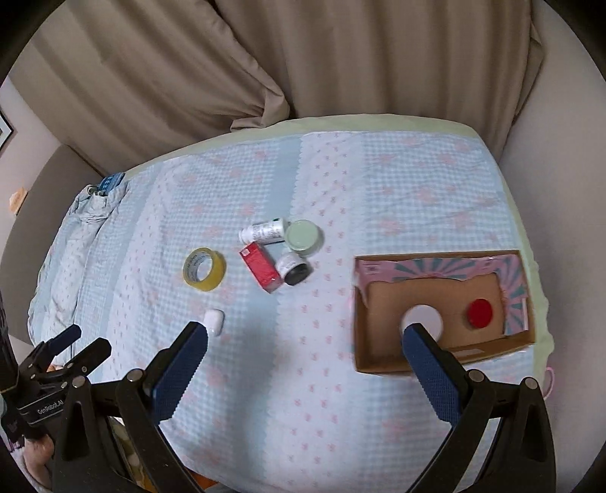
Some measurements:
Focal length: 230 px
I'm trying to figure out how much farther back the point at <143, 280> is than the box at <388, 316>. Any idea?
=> About 17.2 centimeters.
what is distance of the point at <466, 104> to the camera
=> About 53.5 centimeters.
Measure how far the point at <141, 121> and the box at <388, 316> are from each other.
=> About 113.0 centimeters.
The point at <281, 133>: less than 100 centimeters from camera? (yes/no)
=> Yes.
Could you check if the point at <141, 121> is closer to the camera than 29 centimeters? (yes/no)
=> No.
